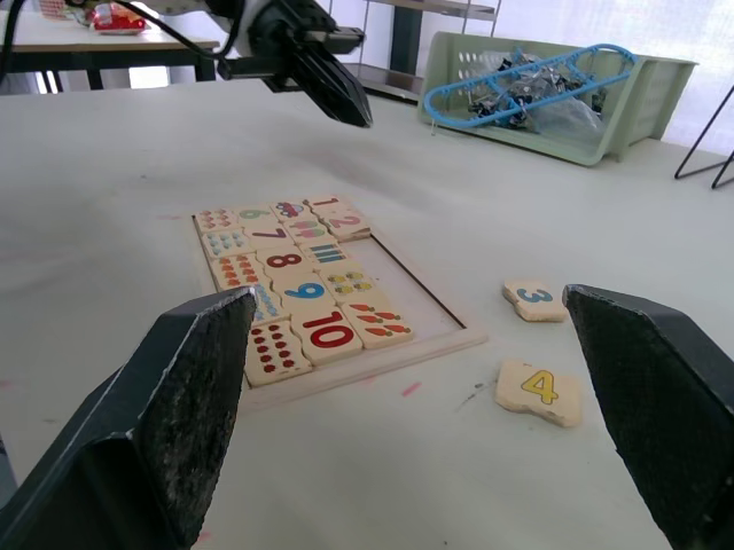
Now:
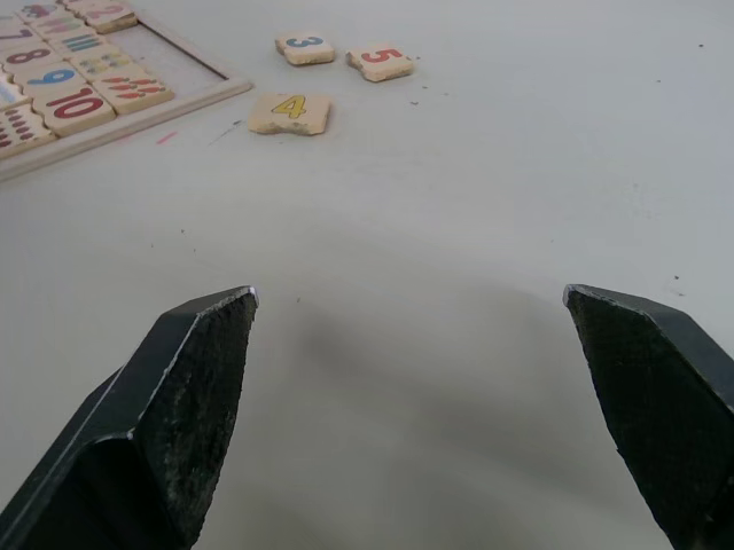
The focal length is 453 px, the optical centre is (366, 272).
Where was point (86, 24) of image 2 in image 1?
[329, 232]
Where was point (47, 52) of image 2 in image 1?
[299, 258]
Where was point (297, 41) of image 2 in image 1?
[527, 294]
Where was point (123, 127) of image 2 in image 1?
[371, 369]
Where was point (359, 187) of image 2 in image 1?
[637, 527]
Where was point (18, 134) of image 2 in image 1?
[281, 359]
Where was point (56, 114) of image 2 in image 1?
[312, 339]
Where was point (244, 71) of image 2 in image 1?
[479, 320]
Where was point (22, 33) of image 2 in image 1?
[277, 233]
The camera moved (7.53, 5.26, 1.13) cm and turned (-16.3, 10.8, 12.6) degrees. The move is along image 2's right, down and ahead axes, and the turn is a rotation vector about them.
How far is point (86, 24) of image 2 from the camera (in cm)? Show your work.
Match in image 1: (329, 232)
Lens distortion: small
Without the rotation = (329, 232) rotated by (16.3, -10.8, -12.6) degrees = (211, 112)
Parallax in x = 211 - 86 = 125 px
Pixels from centre = 211 - 366 = -155 px
Depth = (focal length · move right - pixels from centre · move ahead) / parallax = (453 · 7.53 - (-155) · 1.13) / 125 = (3411.09 - (-175.15)) / 125 = 3586.24 / 125 = 28.7 cm
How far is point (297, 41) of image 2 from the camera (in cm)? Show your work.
Match in image 1: (527, 294)
Lens distortion: small
Without the rotation = (527, 294) rotated by (16.3, -10.8, -12.6) degrees = (427, 139)
Parallax in x = 427 - 297 = 130 px
Pixels from centre = 427 - 366 = 61 px
Depth = (focal length · move right - pixels from centre · move ahead) / parallax = (453 · 7.53 - 61 · 1.13) / 130 = (3411.09 - 68.93) / 130 = 3342.16 / 130 = 25.7 cm
